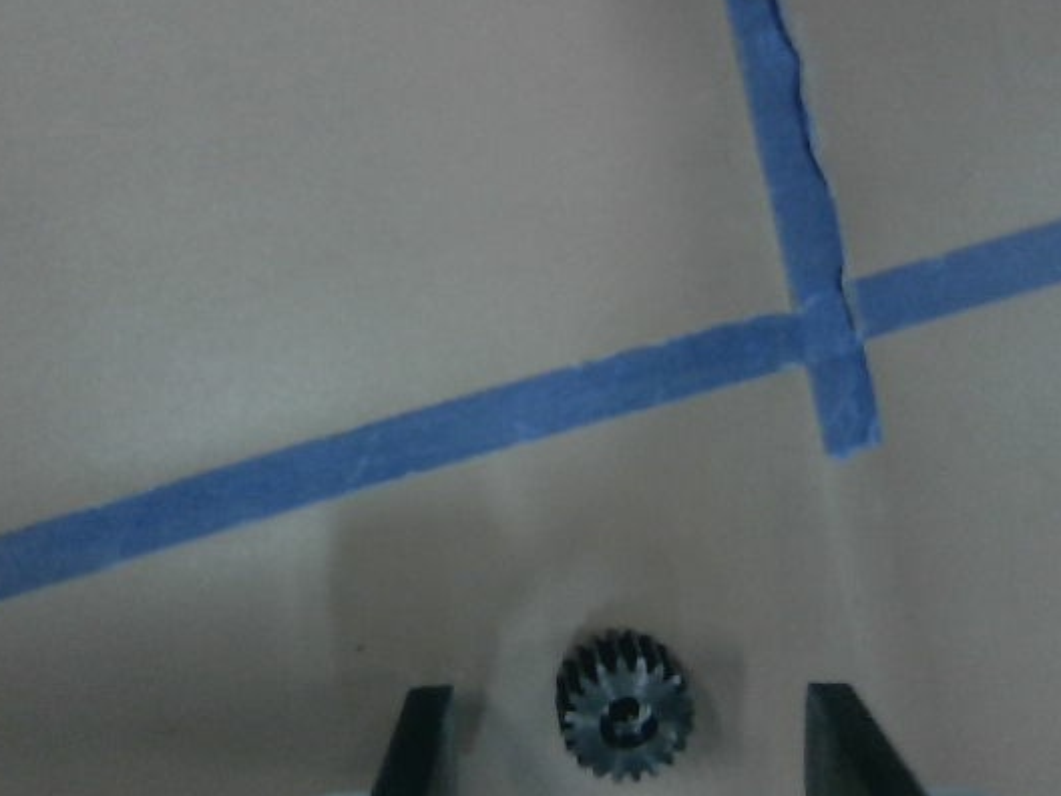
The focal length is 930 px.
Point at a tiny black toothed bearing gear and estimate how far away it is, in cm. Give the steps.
Position in the image: (623, 704)
Edges: (624, 632), (624, 776)
Span in the image = 776 - 632 = 144 px
Real span ~ 2.3 cm
Depth = focal length * real span / span in the image = 930 * 2.3 / 144 = 14.9 cm
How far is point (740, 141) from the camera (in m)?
0.144
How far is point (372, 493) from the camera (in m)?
0.149
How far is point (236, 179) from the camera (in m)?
0.139
